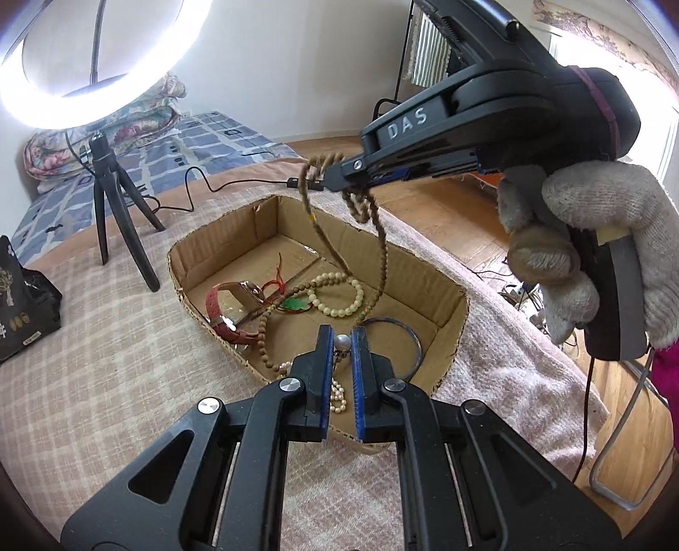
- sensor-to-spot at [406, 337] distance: 24.7 cm
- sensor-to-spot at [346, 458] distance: 16.5 cm
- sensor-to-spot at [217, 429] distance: 5.7 cm
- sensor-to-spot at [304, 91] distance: 147.1 cm
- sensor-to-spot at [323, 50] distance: 129.8 cm
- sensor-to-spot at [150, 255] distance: 29.9 cm
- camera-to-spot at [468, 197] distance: 133.1 cm
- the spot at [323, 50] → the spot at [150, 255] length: 175.3 cm
